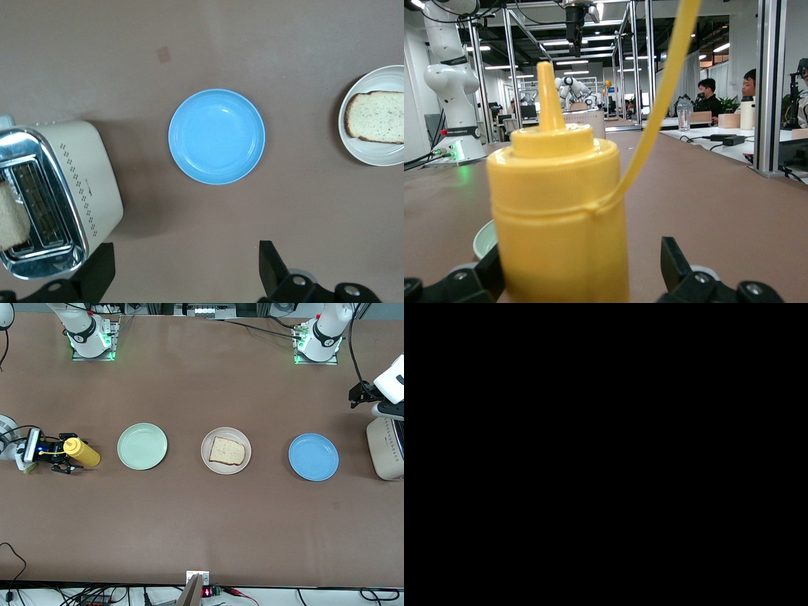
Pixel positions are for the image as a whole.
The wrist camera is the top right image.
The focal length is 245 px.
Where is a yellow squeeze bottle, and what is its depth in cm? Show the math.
Position in the image: (559, 208)
Edges: (490, 191), (618, 179)
Span in the image = √((618 − 490)² + (191 − 179)²) = 129 px
True span ≈ 5.2 cm
Distance = focal length × true span / span in the image = 245 × 5.2 / 129 = 9.9 cm
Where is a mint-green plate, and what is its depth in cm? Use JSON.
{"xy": [483, 239], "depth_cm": 32.5}
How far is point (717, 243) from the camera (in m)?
0.315
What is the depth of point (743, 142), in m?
1.055
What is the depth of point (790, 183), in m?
0.509
